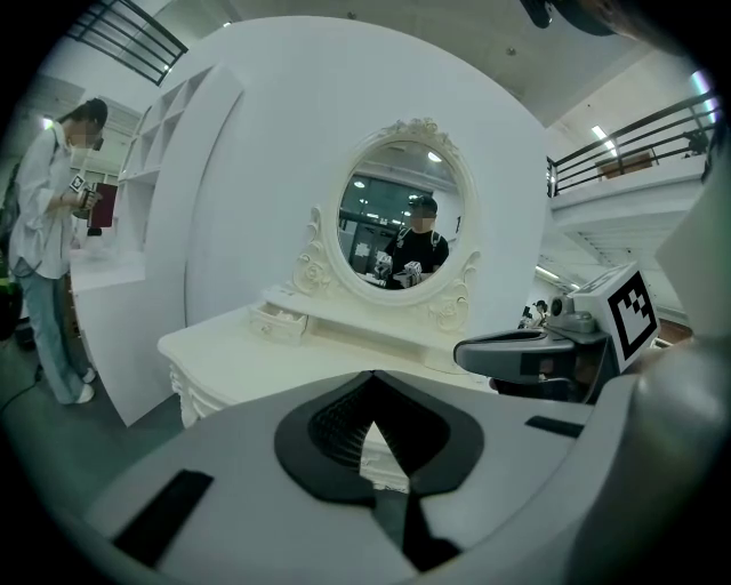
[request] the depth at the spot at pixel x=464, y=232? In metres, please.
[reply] About 0.561 m.
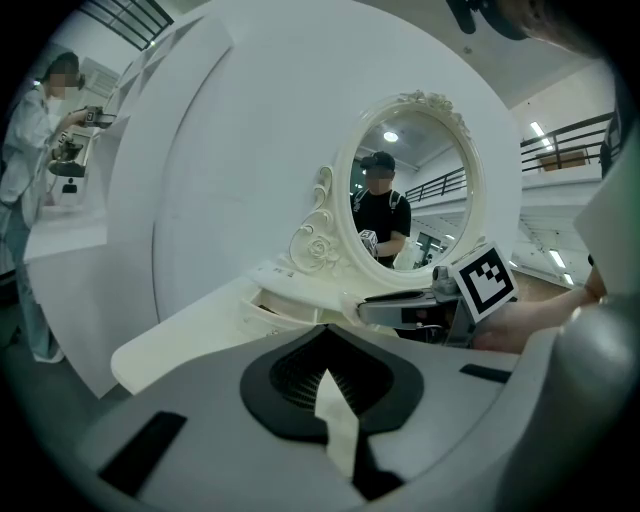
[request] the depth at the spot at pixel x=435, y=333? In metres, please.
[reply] About 0.146 m.
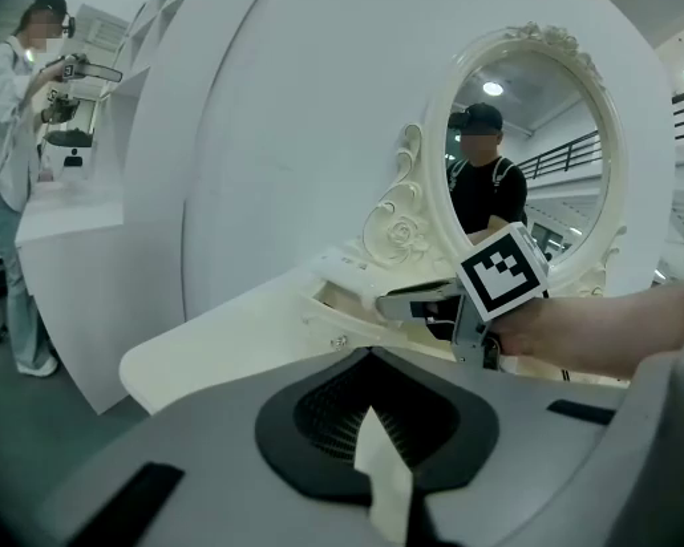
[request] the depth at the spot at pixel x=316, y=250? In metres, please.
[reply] About 0.521 m.
